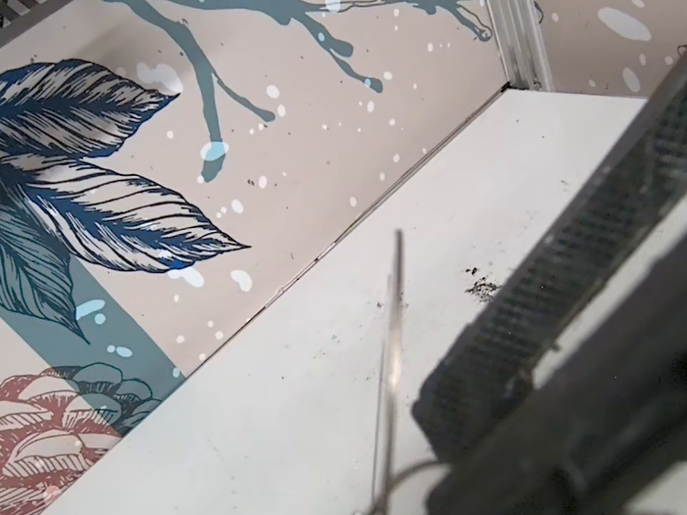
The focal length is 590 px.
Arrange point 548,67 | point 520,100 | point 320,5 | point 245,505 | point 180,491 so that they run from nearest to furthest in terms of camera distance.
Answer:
1. point 245,505
2. point 180,491
3. point 320,5
4. point 520,100
5. point 548,67

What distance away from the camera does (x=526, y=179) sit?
618 mm

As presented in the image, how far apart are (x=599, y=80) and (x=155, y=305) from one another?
58.5 cm

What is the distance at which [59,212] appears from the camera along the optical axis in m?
0.573

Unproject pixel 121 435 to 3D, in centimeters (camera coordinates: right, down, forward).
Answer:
(-23.8, 18.1, 63.5)

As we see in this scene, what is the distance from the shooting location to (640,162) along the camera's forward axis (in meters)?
0.075

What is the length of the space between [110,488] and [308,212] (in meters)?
0.346

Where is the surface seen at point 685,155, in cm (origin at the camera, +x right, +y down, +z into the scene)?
(4.2, -1.1, 7.4)

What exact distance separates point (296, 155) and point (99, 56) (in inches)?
8.49

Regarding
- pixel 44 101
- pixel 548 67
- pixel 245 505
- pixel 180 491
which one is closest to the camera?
pixel 245 505

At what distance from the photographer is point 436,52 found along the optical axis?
758 mm

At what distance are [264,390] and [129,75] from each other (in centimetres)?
30.2

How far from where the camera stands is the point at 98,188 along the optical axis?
587 millimetres

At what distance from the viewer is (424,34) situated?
743 mm

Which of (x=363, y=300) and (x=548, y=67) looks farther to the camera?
(x=548, y=67)

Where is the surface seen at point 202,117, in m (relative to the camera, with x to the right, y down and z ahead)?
(-0.140, -0.129, 0.627)

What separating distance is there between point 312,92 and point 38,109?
0.274 m

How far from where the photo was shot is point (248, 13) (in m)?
0.630

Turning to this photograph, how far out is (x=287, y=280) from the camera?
707 millimetres

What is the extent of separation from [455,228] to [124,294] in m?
0.343

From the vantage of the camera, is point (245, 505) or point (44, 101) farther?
point (44, 101)

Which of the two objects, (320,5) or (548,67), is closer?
(320,5)

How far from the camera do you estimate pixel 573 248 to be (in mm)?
76
